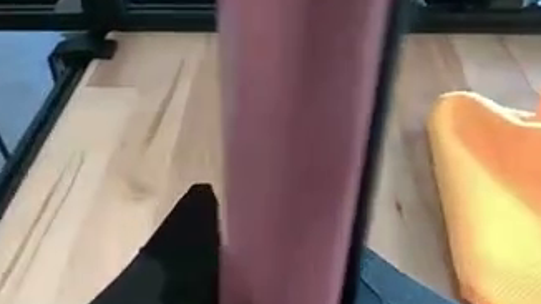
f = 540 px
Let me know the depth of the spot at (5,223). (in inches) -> 12.2 inches.
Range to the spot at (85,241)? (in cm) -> 30.3 centimetres.
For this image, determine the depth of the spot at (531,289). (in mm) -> 274 millimetres.
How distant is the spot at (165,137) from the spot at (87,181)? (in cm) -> 6.7 centimetres.
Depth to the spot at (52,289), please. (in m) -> 0.276 metres.
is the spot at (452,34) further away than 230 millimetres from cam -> Yes.
